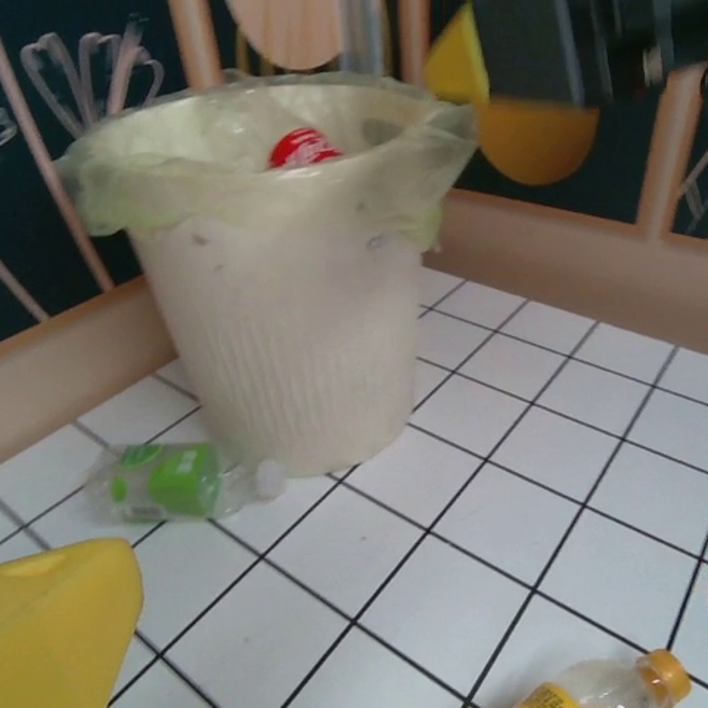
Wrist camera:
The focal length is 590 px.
**Question:** Quick one: is the bin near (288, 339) leftward of the tool tip?
**Answer:** yes

**Question:** How far away does the bin sit from the point where this was shot (centimetres)? A rough figure will do.
**Answer:** Approximately 45 cm.

